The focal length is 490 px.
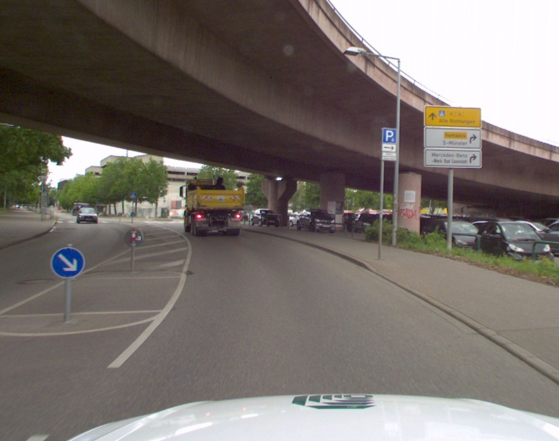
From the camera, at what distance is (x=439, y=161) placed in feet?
52.7

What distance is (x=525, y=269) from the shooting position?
1045 centimetres

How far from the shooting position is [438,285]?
29.1 feet

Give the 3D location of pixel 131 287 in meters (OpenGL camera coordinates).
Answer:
(-2.82, -1.29, -10.03)

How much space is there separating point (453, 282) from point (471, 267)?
2.65m

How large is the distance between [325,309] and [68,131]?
29.0m

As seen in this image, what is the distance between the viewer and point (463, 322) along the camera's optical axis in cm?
612

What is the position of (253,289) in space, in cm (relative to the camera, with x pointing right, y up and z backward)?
(-43, -130, -952)

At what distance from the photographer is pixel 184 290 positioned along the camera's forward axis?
9.67 metres

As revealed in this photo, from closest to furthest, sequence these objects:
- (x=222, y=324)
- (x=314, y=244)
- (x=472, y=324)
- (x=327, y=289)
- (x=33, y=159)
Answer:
(x=472, y=324)
(x=222, y=324)
(x=327, y=289)
(x=314, y=244)
(x=33, y=159)

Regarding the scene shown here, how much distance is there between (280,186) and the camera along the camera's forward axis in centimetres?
4897

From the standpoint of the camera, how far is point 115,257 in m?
15.9

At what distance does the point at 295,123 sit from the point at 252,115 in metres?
2.92

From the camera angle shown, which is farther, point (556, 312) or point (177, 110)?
point (177, 110)

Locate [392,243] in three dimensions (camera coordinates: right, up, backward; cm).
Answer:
(458, -90, -1921)

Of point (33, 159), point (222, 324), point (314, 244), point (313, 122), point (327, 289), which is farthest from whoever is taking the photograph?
point (33, 159)

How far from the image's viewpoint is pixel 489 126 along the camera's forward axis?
106 feet

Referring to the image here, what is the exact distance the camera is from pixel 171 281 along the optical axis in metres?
10.8

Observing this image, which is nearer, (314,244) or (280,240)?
(314,244)

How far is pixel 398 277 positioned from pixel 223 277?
3.93m

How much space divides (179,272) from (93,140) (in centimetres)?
2730

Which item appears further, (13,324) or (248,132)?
(248,132)

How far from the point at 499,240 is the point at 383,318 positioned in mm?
9873
